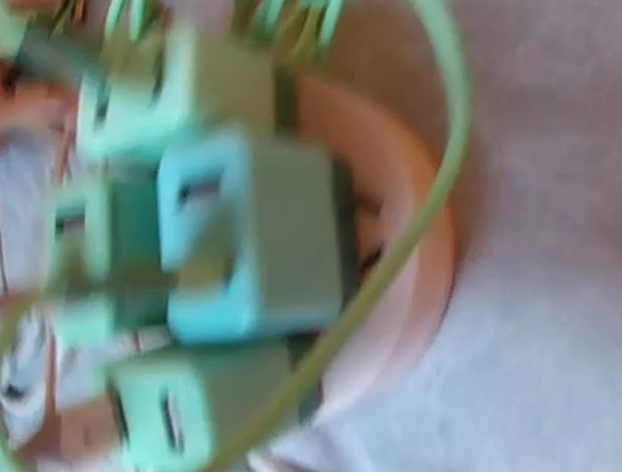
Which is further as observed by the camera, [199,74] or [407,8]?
[407,8]

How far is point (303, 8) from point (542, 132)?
0.279 feet

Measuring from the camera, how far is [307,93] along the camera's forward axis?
16.8cm

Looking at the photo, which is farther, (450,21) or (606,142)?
(450,21)

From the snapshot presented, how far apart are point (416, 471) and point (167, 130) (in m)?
0.120

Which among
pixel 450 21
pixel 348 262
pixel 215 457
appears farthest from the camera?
pixel 450 21

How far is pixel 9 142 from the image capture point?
29.3cm

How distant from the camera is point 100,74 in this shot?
4.90 inches

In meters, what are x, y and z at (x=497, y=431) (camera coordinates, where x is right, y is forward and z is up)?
(0.051, 0.167, -0.055)

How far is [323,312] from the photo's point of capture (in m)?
0.139

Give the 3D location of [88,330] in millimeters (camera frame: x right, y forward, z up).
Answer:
(-53, 142, -21)

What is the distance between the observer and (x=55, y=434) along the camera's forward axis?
4.66 inches

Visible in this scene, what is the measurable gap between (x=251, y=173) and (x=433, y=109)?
0.078 meters

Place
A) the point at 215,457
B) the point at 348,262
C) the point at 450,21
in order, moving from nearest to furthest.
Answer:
the point at 215,457, the point at 348,262, the point at 450,21

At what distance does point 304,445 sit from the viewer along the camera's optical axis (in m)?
0.198

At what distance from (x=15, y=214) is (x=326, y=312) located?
21.0 centimetres

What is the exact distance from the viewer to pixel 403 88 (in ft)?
0.610

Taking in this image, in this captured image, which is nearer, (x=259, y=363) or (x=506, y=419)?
(x=259, y=363)

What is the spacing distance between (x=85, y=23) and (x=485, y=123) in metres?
0.192

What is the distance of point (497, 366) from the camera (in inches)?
6.63

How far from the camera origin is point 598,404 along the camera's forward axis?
0.503 ft

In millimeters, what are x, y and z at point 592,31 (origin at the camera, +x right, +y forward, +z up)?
(76, 158, 58)

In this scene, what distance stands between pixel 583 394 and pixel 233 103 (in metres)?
0.116
